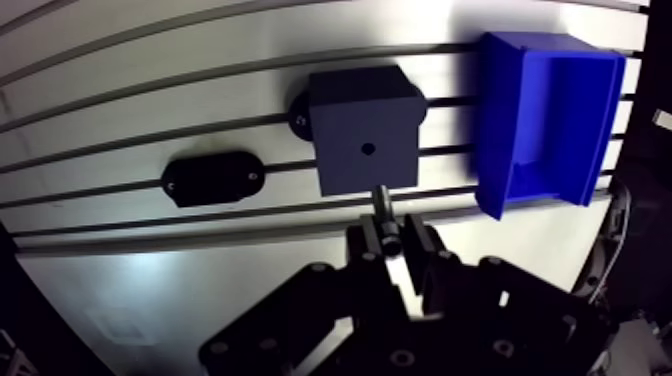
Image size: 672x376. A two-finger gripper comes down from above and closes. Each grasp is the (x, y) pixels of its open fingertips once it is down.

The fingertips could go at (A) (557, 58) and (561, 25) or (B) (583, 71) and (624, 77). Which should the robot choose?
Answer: A

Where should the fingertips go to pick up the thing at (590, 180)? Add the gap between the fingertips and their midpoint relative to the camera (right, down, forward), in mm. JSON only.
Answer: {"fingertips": [[475, 116], [520, 131]], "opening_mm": 47, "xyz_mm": [144, -55, 285]}

